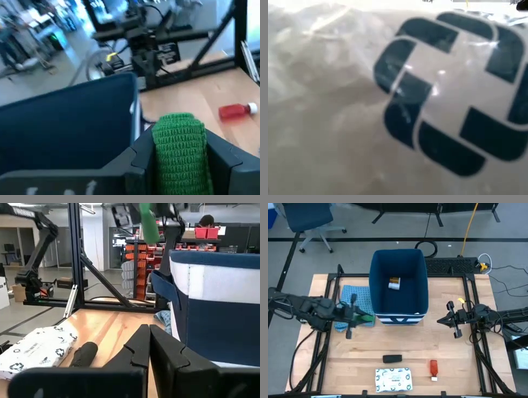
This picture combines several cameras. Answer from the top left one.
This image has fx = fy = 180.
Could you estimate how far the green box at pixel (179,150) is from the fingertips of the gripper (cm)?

~3.2 cm

